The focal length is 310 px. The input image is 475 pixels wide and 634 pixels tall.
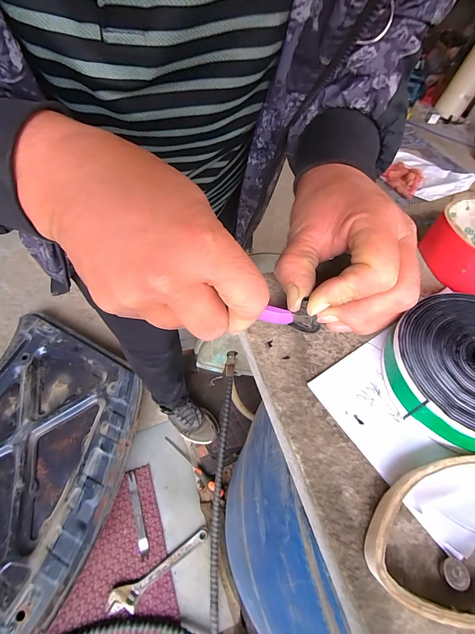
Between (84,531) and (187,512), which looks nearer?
(84,531)

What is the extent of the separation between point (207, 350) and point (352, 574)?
90.3 centimetres

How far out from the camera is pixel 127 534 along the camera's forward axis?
2.932 feet

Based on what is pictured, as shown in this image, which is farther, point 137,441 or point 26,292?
point 26,292

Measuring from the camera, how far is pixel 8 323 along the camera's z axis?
1.331 metres

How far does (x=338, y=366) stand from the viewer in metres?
0.202

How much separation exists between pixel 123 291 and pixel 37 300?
1.529 m

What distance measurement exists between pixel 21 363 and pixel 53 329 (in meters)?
0.164

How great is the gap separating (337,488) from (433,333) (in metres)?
0.108

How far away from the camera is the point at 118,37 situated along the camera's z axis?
167mm

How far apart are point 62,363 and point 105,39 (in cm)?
121.4

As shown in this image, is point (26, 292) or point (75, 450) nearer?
point (75, 450)

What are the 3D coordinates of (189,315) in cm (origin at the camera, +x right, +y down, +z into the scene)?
(-2.7, -0.1, 17.5)

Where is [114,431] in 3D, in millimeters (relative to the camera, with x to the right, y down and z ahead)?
(-393, 366, 996)

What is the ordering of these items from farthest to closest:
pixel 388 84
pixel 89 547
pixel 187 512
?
pixel 187 512 → pixel 89 547 → pixel 388 84

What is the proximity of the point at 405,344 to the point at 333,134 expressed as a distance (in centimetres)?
18.6

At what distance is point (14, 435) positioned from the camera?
101.2 centimetres

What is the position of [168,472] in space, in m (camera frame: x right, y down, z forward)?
(-0.225, 0.504, 1.010)

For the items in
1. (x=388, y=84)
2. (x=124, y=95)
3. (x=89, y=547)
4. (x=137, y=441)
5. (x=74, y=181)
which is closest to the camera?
(x=74, y=181)

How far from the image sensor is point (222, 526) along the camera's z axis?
876 mm

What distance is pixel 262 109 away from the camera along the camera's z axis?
24.6 cm

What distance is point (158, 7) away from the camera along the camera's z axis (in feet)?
0.523

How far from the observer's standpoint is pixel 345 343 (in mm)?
213
